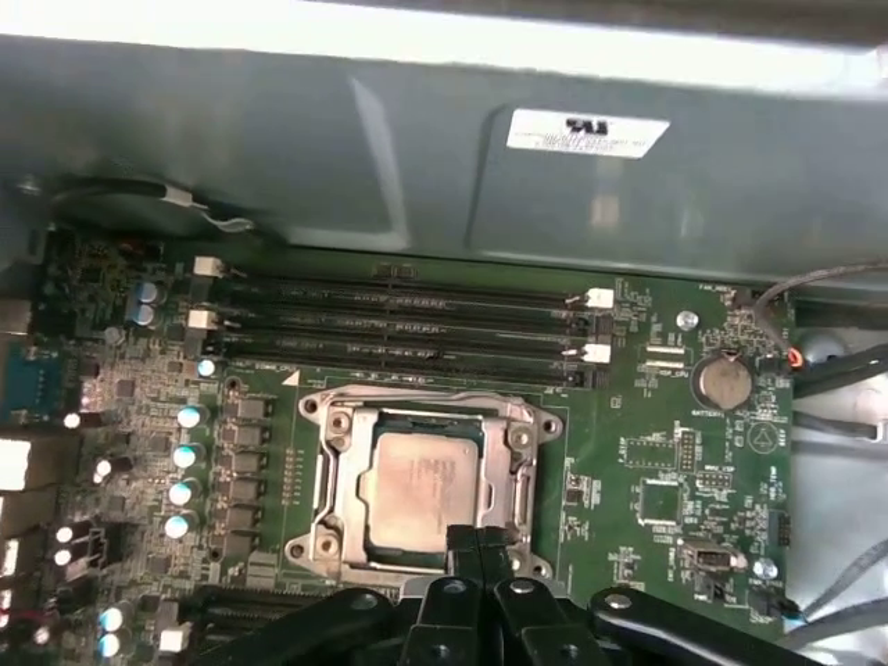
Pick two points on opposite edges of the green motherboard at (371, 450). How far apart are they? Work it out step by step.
Real size: about 27.9 cm
Edges: (82, 450), (788, 450)
Size in pixels = 788 - 82 = 706 px
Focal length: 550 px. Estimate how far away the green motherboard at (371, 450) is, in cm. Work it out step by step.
Depth = focal length * real size / size in pixels = 550 * 27.9 / 706 = 21.7 cm
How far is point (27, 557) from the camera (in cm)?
20.2
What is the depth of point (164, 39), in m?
0.07
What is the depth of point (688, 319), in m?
0.22
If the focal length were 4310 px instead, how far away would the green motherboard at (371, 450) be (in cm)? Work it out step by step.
Depth = focal length * real size / size in pixels = 4310 * 27.9 / 706 = 170.3 cm
